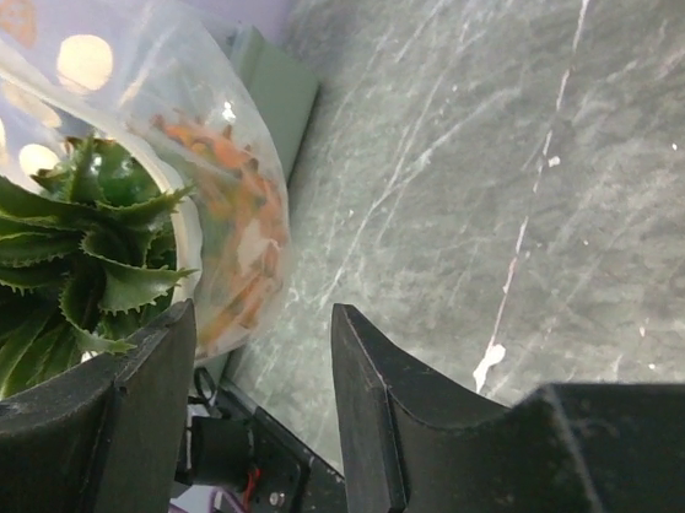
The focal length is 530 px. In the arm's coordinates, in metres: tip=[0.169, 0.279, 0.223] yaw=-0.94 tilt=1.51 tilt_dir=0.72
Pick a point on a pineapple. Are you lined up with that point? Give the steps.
Pineapple: pixel (55, 275)
Spot straight below the gripper: (669, 425)
Error right in the picture ≈ -0.034 m
Error up in the picture ≈ 0.013 m
Picture right, in the arm's axes = (cos(yaw), sin(yaw)) = (cos(-0.94), sin(-0.94)) = (0.590, -0.808)
Picture up, in the arm's axes = (-sin(yaw), cos(yaw)) = (0.808, 0.590)
Move = error right × picture right + error up × picture up = -0.034 × (0.590, -0.808) + 0.013 × (0.808, 0.590) = (-0.010, 0.035) m
New position = tip + move = (0.169, 0.279) + (-0.010, 0.035) = (0.159, 0.314) m
Distance to move = √((-0.010)² + 0.035²) = 0.036 m
Lined up (within 0.02 m)? 0.036 ≥ 0.02, so no
